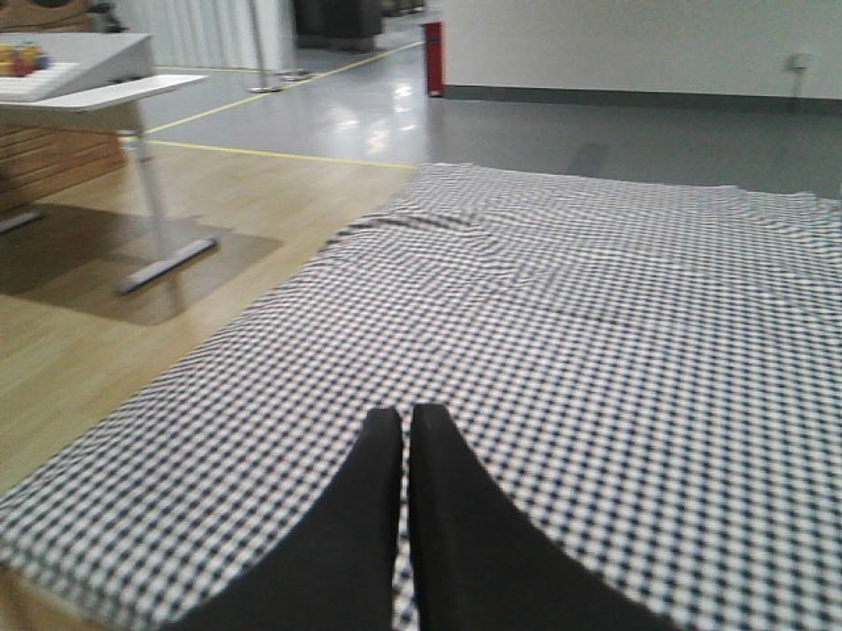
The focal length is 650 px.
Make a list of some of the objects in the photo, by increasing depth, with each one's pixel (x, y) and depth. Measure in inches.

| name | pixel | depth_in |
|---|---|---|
| black and white checkered tablecloth | [651, 375] | 35.3 |
| white desk | [116, 107] | 84.8 |

